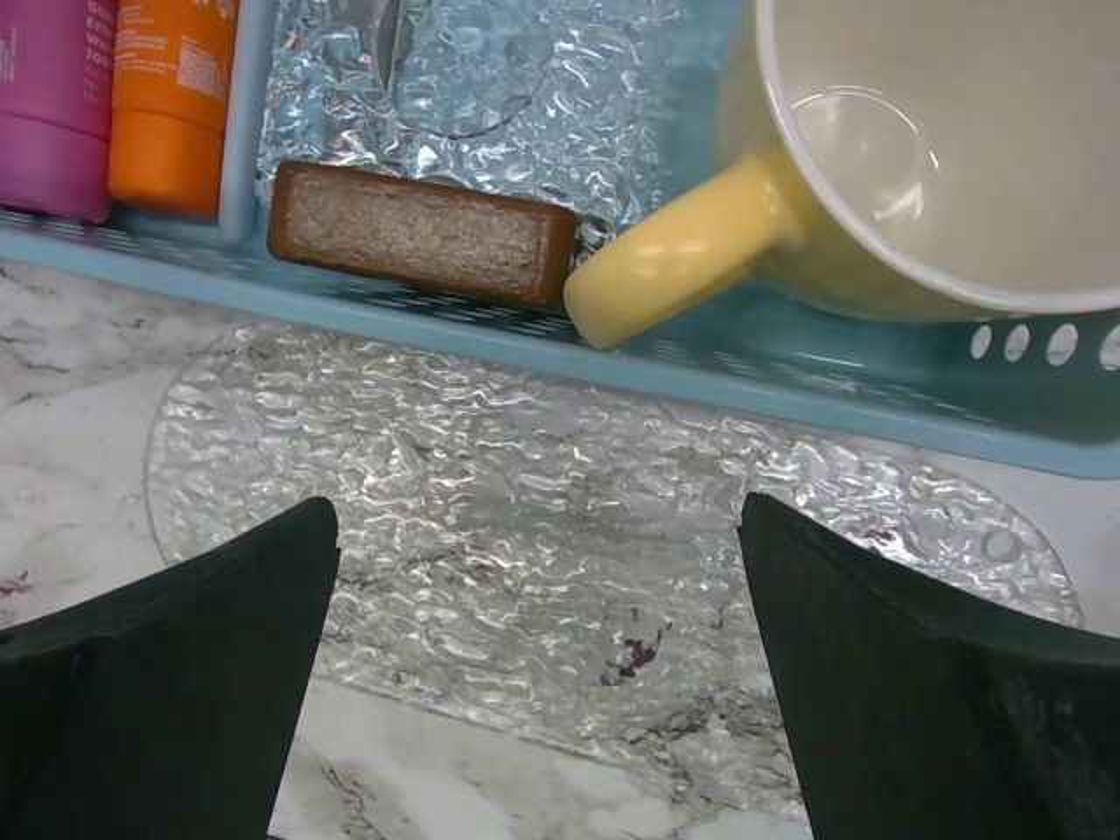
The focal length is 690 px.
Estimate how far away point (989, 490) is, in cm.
19.5
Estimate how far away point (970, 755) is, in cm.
6.5
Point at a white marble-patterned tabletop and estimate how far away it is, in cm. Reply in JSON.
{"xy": [70, 350], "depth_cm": 22.7}
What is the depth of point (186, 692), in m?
0.090
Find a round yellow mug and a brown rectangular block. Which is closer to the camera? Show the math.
Round yellow mug: at (928, 158), depth ≈ 18.6 cm
Brown rectangular block: at (420, 233), depth ≈ 13.3 cm
Compare the depths: 13.3 < 18.6
Closer: brown rectangular block
